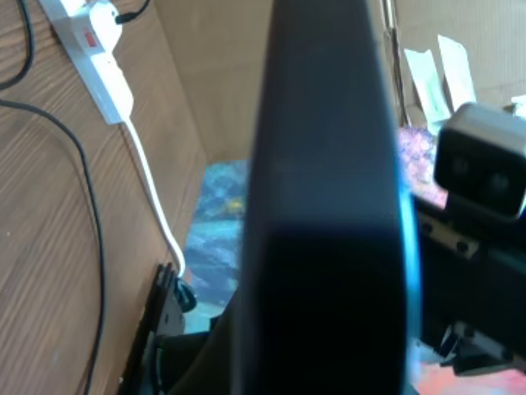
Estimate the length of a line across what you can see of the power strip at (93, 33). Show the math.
True size ≈ 6.5 cm
Edges: (65, 49), (115, 21)
Size in the image = √((115 − 65)² + (49 − 21)²) = 57 px
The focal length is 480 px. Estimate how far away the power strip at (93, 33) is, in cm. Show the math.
Distance from the camera = focal length × true size ÷ size in the image = 480 × 6.5 ÷ 57 = 54.7 cm
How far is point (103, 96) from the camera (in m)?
0.584
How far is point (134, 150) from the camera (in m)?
0.680
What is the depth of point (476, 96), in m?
1.021
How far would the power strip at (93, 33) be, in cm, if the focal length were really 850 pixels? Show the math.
Distance from the camera = focal length × true size ÷ size in the image = 850 × 6.5 ÷ 57 = 96.9 cm
